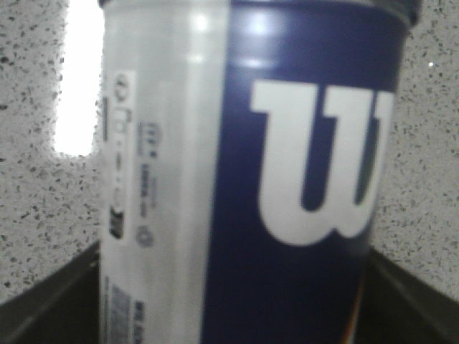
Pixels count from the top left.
The straight-line distance between the gripper tips and the tennis can is 6 cm.
